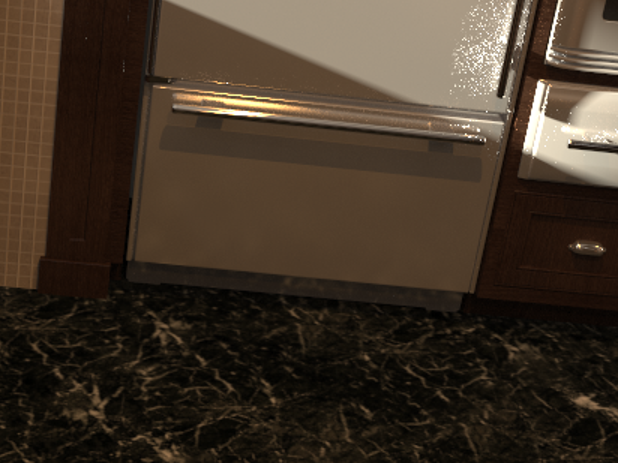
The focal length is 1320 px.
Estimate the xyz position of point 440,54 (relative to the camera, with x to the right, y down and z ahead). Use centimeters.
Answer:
(31, -43, 320)

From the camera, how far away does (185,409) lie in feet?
9.69

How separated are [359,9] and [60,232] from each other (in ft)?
3.04

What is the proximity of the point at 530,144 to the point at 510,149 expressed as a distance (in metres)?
0.05

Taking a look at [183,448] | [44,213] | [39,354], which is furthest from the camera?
[44,213]

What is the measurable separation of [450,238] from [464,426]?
55 centimetres

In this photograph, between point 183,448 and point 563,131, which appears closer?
point 183,448

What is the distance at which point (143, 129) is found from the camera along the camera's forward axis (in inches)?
127

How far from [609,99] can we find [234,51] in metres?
0.92

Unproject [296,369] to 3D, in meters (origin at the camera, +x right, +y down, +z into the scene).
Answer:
(-0.03, 0.33, 3.20)

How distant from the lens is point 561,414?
3.19 metres

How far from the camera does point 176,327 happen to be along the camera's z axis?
3297 millimetres

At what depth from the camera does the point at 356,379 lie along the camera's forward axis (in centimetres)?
320

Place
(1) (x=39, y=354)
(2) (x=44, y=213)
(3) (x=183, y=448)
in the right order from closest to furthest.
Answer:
(3) (x=183, y=448)
(1) (x=39, y=354)
(2) (x=44, y=213)

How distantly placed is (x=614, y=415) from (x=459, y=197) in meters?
0.65

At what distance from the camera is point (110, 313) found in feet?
10.9

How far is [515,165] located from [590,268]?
14.6 inches

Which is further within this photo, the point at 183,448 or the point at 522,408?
the point at 522,408

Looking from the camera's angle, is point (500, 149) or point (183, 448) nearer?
point (183, 448)

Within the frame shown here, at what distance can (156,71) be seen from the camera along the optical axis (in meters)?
3.16

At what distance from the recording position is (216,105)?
319 cm

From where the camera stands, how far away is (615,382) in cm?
338

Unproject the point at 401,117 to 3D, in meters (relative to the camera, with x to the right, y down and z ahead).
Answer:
(0.23, -0.28, 3.26)
